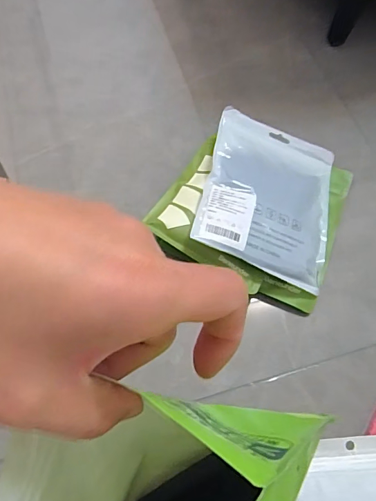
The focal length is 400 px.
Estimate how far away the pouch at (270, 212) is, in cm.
47.6
